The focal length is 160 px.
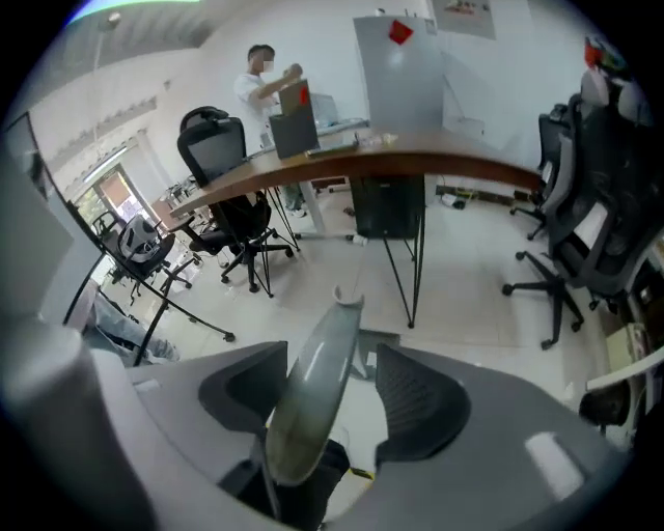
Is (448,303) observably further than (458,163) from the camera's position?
Yes

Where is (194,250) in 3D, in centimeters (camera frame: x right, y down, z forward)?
(-96.2, -10.9, 87.2)

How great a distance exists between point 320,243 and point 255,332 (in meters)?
0.803

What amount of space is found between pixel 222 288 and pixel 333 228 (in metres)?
1.086

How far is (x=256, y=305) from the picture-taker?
3.210 feet

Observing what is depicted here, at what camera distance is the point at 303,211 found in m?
1.654

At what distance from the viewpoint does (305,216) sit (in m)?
1.604

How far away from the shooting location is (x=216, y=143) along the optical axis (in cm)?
56.0

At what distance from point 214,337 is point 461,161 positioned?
136.4 cm

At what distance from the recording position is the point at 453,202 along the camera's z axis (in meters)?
1.221

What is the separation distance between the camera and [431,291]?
78.5 cm

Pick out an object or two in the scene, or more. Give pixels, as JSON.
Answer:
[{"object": "dustpan handle", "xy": [308, 399]}]

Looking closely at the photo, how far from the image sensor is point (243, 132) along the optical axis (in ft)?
2.349

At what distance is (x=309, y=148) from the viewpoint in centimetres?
27.8

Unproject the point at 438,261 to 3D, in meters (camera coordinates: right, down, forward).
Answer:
(0.681, -0.027, 0.901)

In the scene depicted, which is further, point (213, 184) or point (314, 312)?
point (314, 312)

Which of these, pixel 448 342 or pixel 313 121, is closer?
pixel 313 121

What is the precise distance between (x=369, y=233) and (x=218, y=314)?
1298mm
